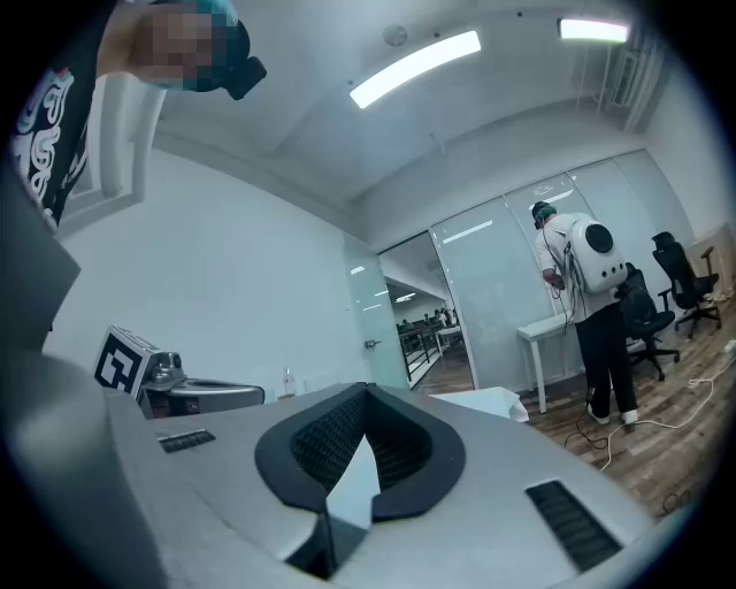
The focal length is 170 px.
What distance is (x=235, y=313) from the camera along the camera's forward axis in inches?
34.72

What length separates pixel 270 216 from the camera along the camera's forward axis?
1291 millimetres

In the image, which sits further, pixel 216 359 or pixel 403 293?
pixel 403 293

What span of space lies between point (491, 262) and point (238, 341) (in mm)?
2397

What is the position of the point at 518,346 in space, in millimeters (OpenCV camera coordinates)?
(1604, 549, 1470)

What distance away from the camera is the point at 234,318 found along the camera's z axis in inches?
34.18

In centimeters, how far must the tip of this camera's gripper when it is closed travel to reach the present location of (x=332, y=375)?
134.4

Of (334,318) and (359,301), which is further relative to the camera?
(359,301)

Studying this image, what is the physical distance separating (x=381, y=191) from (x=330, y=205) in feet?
2.956

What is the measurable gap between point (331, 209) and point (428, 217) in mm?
1323

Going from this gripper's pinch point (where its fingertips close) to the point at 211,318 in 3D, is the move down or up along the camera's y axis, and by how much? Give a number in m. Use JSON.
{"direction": "down", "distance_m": 0.071}

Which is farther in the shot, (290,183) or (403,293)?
(403,293)

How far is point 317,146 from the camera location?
164.7 centimetres

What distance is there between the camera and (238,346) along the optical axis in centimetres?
83.9

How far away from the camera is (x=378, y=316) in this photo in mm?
2048

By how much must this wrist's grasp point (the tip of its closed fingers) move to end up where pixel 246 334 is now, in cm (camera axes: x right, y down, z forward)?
(-71.3, 17.8, 79.3)

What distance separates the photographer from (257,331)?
0.959 m

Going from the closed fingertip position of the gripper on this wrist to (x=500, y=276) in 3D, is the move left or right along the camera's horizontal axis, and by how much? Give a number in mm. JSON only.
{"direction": "right", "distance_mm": 1483}

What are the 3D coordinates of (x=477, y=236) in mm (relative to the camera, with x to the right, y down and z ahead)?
(1308, -702, 1803)

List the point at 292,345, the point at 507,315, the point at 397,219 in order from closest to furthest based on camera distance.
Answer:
the point at 292,345 → the point at 507,315 → the point at 397,219

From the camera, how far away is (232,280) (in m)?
0.923

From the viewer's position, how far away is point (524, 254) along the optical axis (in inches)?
58.96

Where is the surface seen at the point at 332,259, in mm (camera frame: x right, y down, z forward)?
(-357, -370, 1740)

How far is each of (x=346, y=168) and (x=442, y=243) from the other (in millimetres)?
1626

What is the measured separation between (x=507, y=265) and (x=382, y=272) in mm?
1610

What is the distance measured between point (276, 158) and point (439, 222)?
2.164 m

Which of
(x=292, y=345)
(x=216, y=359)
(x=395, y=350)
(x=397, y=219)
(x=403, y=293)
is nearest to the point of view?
(x=216, y=359)
